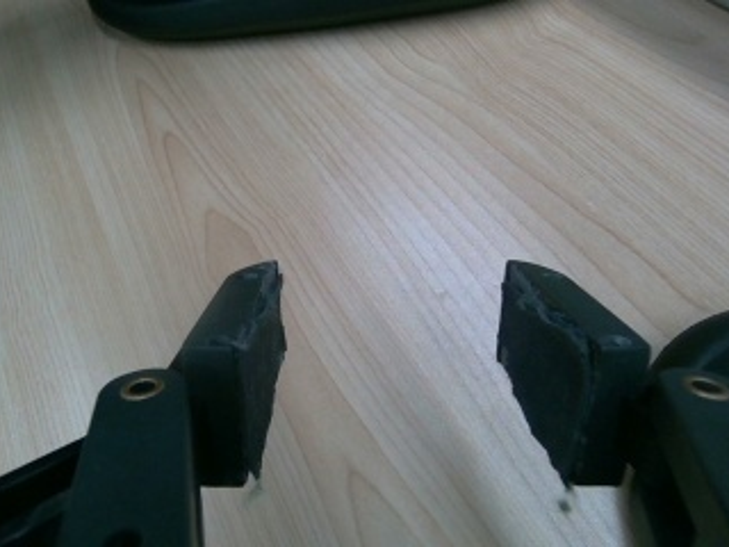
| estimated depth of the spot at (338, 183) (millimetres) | 216 |
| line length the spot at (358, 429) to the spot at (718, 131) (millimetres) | 182 |
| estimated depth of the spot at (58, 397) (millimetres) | 191 |
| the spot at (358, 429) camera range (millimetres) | 167 |
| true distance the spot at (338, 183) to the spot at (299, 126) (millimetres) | 41 |
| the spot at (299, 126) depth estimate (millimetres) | 235 |
